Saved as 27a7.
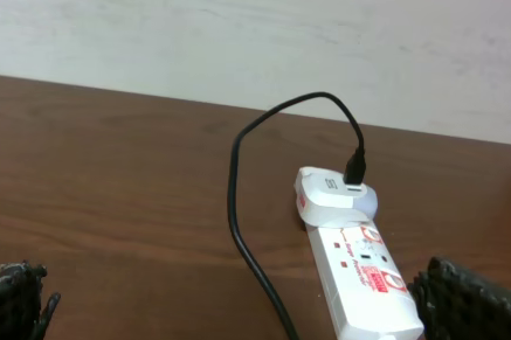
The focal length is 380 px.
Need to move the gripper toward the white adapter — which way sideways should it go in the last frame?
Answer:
right
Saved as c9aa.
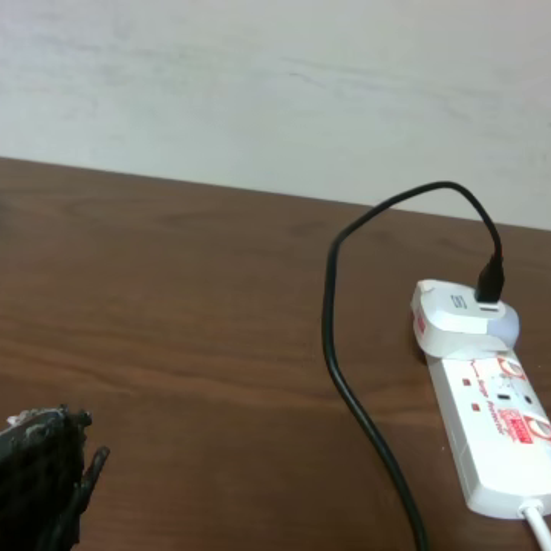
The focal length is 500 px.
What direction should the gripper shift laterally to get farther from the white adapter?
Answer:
left
